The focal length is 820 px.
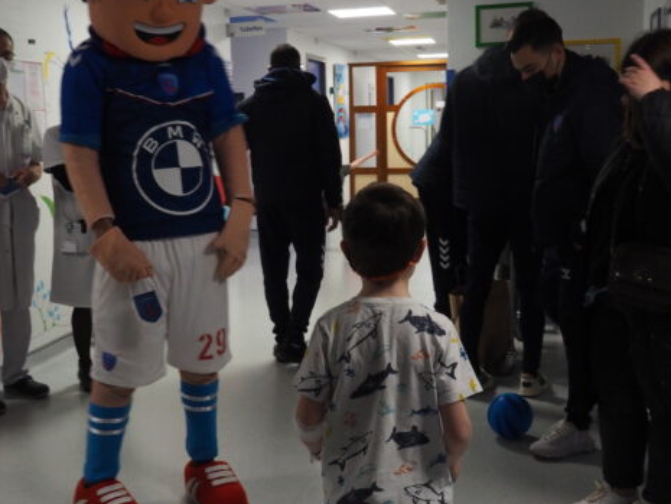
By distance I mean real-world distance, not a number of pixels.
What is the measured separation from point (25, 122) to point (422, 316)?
2.57 metres

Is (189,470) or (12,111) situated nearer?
(189,470)

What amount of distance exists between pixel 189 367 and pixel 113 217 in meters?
0.49

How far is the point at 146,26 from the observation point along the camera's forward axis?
2160 millimetres

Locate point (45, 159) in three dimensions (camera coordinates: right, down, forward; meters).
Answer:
(-1.07, -0.34, 3.00)

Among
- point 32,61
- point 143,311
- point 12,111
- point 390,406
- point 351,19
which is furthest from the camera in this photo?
point 351,19

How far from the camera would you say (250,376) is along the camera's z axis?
3.78 meters

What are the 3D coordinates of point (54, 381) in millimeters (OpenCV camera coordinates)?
(-1307, 603, 3760)

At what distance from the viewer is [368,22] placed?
378 inches

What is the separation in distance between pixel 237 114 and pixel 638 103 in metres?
1.09

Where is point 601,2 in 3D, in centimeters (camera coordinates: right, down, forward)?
(156, -147, 496)

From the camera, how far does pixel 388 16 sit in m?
9.15

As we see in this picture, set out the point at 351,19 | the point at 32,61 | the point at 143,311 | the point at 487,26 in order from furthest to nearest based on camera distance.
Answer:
the point at 351,19, the point at 487,26, the point at 32,61, the point at 143,311

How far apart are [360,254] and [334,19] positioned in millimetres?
8129

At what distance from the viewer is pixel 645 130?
6.10ft

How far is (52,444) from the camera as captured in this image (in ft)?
9.76

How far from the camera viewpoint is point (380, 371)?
4.50 feet

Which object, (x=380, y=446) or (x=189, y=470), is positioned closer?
(x=380, y=446)

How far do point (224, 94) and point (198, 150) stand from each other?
0.67 ft

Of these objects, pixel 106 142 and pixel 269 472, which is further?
pixel 269 472

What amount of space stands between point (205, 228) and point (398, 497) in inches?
45.3

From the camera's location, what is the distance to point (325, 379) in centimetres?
138

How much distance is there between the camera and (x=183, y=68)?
2260 millimetres
